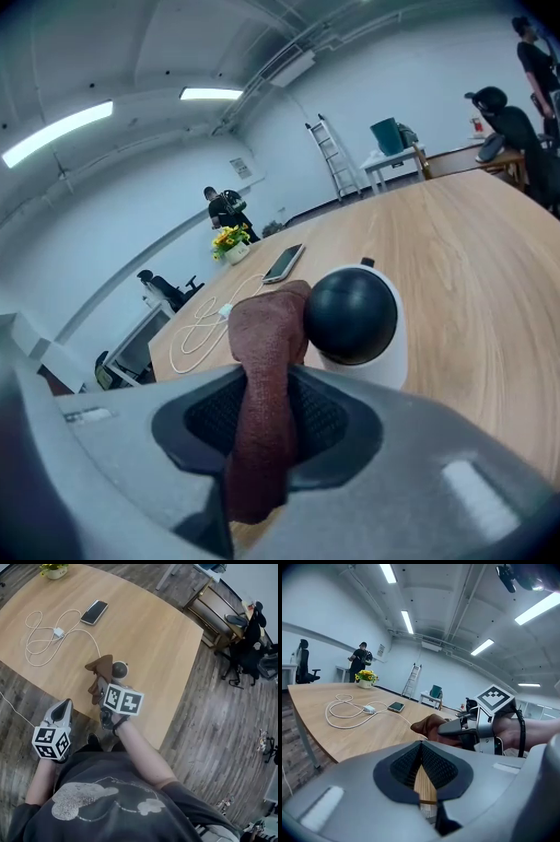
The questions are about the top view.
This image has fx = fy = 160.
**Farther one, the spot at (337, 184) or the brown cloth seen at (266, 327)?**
The spot at (337, 184).

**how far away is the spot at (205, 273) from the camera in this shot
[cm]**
285.4 centimeters.

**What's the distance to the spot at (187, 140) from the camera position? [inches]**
101.1 inches.

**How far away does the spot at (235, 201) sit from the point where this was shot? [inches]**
90.8 inches.

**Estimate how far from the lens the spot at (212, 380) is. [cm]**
7.4 centimeters.

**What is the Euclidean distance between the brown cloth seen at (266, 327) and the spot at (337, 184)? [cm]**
399.1 centimeters.

